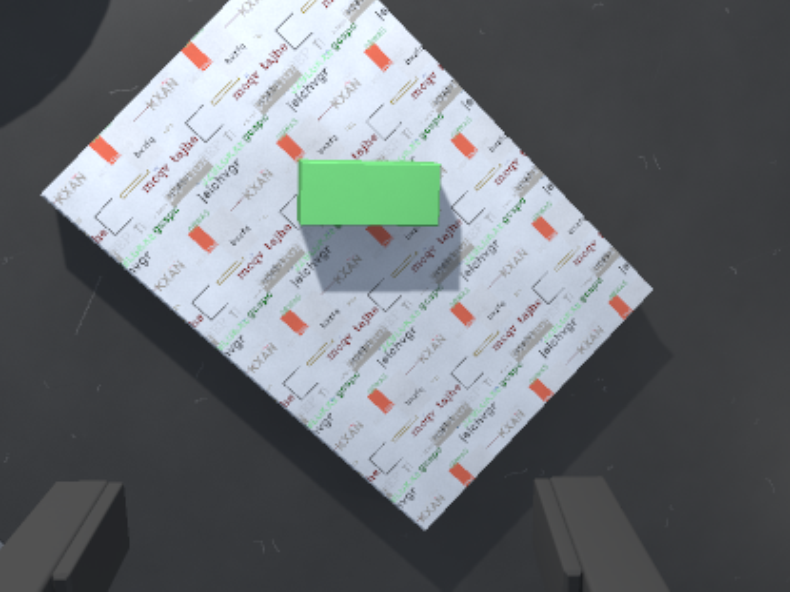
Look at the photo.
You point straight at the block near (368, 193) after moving 0.1 cm right and 0.5 cm up.
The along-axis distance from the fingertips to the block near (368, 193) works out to 23.0 cm.
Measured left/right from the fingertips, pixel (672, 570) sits 16.1 cm right.
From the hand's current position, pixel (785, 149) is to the right.
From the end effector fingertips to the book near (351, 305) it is 24.8 cm.
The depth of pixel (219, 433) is 39.7 cm.
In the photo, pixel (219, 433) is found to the left of the gripper.
